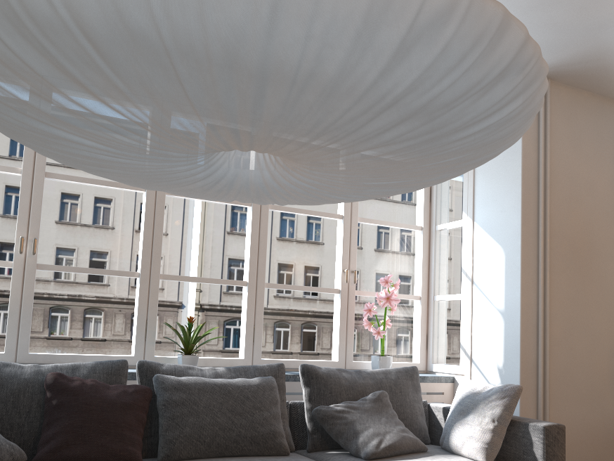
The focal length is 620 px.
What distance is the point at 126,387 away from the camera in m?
2.96

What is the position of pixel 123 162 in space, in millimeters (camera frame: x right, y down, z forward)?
(-456, -168, 1579)

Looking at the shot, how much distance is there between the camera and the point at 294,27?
1031 millimetres

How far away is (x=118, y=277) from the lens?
5607 centimetres

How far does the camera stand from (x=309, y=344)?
52.7m

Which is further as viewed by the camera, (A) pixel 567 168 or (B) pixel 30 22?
(A) pixel 567 168

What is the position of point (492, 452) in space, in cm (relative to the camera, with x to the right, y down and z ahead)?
(95, 113, 309)

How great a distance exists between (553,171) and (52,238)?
2256 inches

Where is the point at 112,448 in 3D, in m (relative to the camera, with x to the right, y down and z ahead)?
(-0.86, 0.96, 2.70)

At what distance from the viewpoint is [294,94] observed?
1.17 meters

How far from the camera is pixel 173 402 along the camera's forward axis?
2.96 meters

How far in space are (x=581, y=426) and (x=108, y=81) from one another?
3775mm

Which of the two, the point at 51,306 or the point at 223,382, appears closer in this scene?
the point at 223,382

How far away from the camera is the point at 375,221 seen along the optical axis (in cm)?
455

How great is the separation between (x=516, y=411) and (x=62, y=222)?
57.5m

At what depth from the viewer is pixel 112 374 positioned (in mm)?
3041

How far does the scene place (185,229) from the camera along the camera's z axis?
57192 mm

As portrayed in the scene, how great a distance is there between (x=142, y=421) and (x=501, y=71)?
92.4 inches

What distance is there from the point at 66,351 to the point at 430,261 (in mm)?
55238

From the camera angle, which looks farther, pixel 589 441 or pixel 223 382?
pixel 589 441

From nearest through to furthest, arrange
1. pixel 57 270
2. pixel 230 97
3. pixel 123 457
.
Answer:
pixel 230 97 → pixel 123 457 → pixel 57 270

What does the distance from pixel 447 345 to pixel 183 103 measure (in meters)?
50.6

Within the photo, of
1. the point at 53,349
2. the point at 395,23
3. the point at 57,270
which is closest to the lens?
the point at 395,23
